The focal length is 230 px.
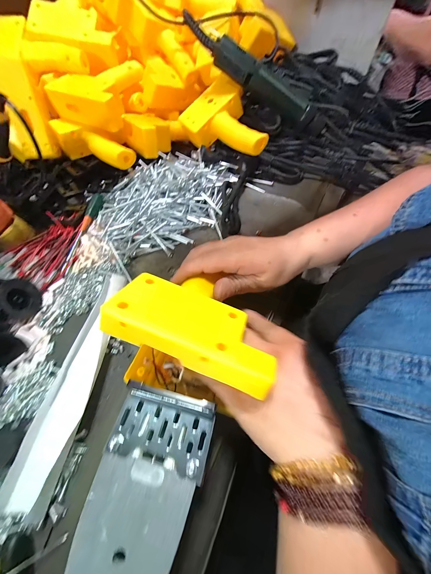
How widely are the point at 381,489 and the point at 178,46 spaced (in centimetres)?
65.1

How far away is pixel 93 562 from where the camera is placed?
0.139 m

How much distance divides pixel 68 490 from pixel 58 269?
0.819 feet

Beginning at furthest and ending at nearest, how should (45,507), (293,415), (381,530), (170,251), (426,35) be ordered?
(426,35)
(170,251)
(45,507)
(293,415)
(381,530)

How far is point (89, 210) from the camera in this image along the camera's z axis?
356 mm

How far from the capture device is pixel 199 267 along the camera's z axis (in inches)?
8.58

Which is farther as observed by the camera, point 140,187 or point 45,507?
point 140,187

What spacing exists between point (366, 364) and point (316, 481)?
0.073 metres

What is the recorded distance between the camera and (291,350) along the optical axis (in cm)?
17.9

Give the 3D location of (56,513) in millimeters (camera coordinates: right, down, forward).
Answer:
(-132, 189, 188)

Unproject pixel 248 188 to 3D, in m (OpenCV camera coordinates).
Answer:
(0.056, -0.169, 0.388)

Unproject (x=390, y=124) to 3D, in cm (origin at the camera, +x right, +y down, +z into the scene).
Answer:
(38.8, -36.2, 50.4)

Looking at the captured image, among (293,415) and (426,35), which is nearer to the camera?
(293,415)

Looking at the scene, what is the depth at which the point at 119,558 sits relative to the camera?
5.54 inches

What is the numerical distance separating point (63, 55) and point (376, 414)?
0.596 metres

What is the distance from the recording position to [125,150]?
1.138ft

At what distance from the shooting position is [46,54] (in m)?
0.359

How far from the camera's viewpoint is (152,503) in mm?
154

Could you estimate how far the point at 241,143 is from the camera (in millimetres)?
370

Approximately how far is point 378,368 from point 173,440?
6.01 inches

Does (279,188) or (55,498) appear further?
(279,188)

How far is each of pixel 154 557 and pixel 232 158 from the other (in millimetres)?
498

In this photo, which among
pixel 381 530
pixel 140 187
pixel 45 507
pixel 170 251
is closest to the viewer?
pixel 381 530
